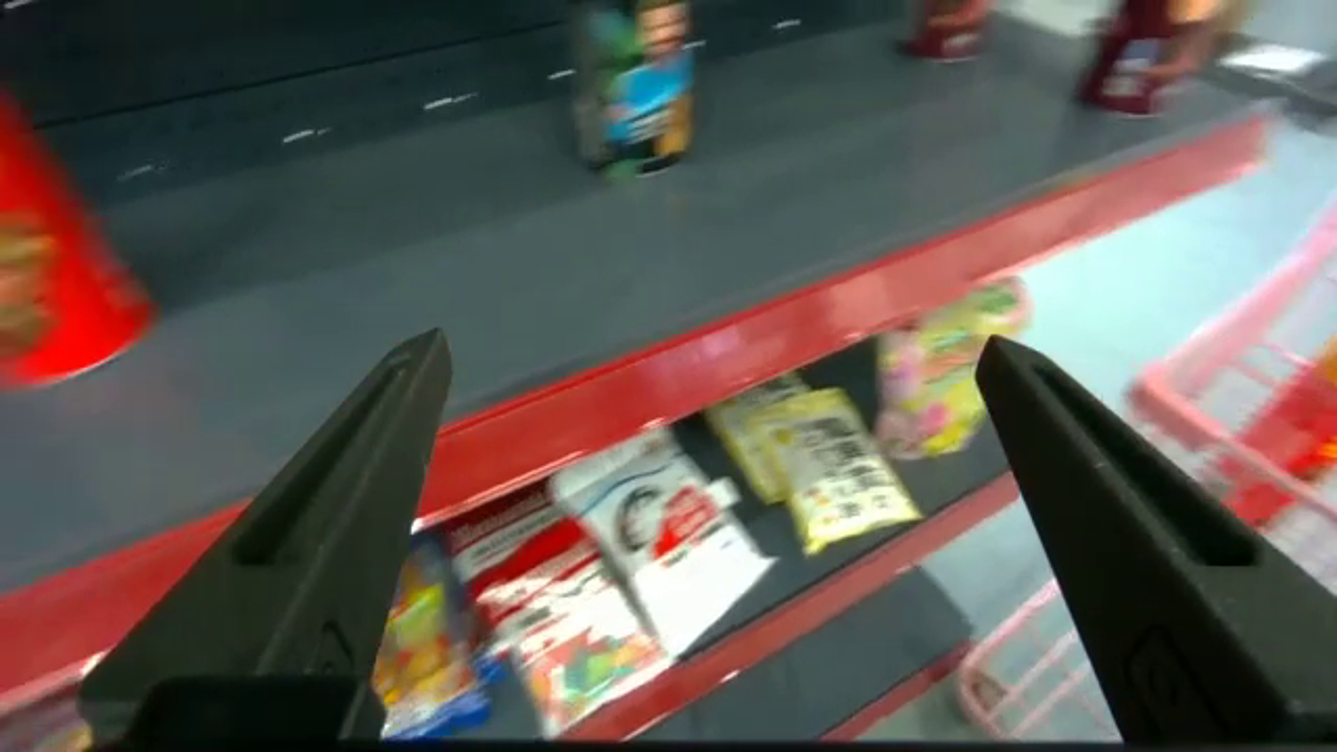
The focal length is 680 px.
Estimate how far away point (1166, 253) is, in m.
2.060
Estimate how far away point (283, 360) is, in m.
0.327
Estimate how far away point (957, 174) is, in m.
0.428
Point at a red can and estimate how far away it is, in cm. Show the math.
Pixel: (957, 32)
Endpoints: (916, 30), (982, 30)
Apparent span = 982 - 916 = 66 px
Physical span ~ 5.5 cm
Distance from the camera = focal length * physical span / apparent span = 680 * 5.5 / 66 = 56.7 cm
